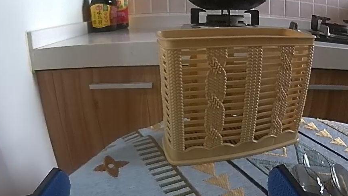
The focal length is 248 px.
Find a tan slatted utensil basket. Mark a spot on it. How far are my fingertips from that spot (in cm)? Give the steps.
Where the fingertips would meet: pixel (168, 165), depth ≈ 13.1 cm
Tan slatted utensil basket: pixel (236, 92), depth ≈ 25.6 cm
Ahead = object depth - fingertip depth = 25.6 - 13.1 = 12.5 cm
Right of the fingertips ≈ 7.1 cm
Down from the fingertips ≈ -4.4 cm
Straight-line distance = sqrt(ahead^2 + right^2 + down^2) = sqrt(12.5^2 + 7.1^2 + (-4.4)^2) = 15.0 cm
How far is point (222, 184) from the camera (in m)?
0.25
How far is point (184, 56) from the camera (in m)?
0.23
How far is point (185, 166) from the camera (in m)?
0.28
